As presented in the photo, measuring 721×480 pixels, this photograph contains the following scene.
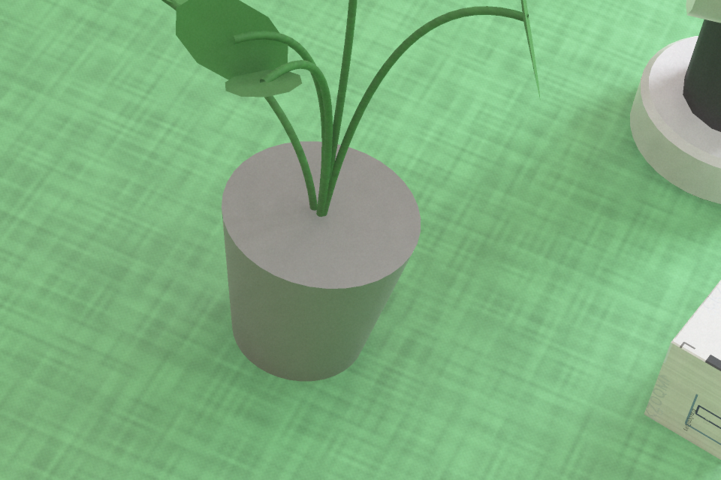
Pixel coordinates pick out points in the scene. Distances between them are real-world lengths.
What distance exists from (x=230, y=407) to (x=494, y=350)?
0.152 meters

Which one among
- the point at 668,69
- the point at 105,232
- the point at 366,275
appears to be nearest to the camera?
the point at 366,275

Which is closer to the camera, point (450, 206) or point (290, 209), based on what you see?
point (290, 209)

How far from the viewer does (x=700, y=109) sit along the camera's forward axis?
55.37 inches

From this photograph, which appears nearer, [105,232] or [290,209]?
[290,209]

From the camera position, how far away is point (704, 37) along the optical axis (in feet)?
4.550

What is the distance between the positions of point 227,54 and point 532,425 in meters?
0.297

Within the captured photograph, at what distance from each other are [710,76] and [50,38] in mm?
383

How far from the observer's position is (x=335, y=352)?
126.1 centimetres

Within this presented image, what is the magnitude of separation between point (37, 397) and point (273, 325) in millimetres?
126

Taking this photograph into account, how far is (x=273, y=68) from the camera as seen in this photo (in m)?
1.122

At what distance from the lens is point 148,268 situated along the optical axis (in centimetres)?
131.7

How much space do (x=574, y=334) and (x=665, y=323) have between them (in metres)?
0.054

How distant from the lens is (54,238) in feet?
4.337

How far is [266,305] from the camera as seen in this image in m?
1.230

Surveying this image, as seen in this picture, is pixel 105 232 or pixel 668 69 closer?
pixel 105 232

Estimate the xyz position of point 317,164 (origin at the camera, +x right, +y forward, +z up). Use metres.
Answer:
(-0.022, 1.260, 0.039)

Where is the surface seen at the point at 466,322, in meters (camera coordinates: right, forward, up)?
(0.058, 1.325, -0.045)

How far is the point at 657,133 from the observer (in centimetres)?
140.7

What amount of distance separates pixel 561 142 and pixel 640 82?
5.8 centimetres

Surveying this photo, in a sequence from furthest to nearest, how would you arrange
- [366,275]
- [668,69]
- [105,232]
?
1. [668,69]
2. [105,232]
3. [366,275]

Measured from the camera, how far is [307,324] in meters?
1.232

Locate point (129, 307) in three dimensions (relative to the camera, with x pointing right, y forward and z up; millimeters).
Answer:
(-123, 1297, -36)
